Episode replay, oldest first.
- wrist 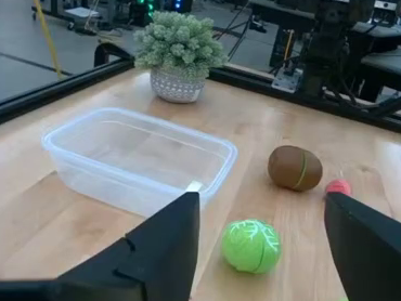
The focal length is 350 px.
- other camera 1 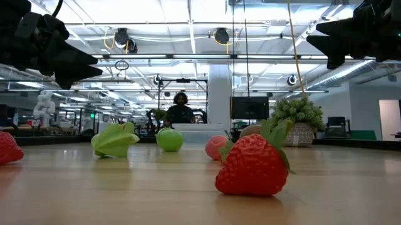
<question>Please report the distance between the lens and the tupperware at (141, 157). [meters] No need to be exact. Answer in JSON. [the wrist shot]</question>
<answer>{"result_m": 0.42}</answer>
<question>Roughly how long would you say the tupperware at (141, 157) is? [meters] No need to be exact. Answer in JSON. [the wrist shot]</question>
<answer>{"result_m": 0.17}</answer>
